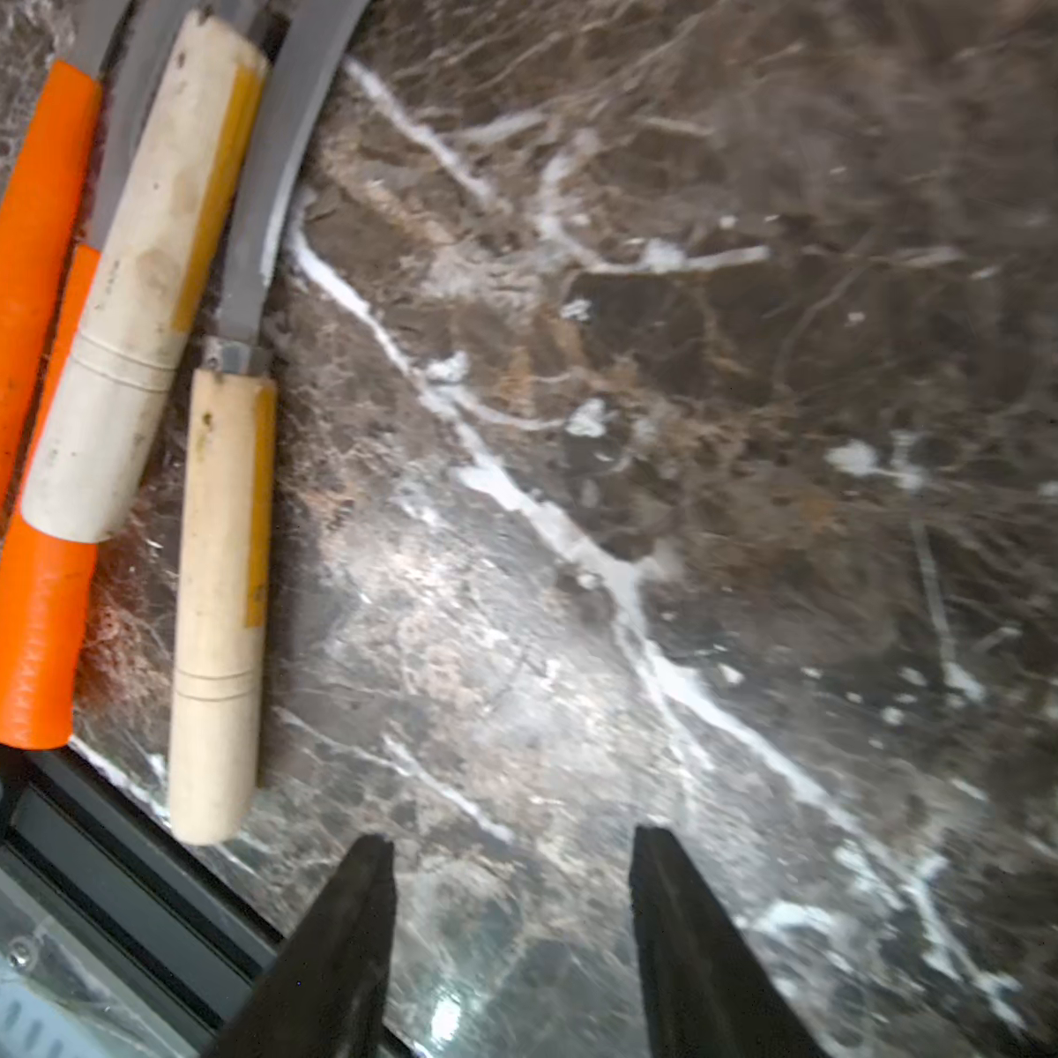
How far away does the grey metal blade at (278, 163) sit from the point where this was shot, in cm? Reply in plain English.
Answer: From the viewpoint of this photo, the grey metal blade at (278, 163) is 15.4 cm away.
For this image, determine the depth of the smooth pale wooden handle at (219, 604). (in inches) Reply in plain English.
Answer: Measured from the camera, the smooth pale wooden handle at (219, 604) is 6.4 in away.
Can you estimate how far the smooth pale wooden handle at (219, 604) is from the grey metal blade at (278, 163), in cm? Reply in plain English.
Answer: The direct distance between the grey metal blade at (278, 163) and the smooth pale wooden handle at (219, 604) works out to 11.0 cm.
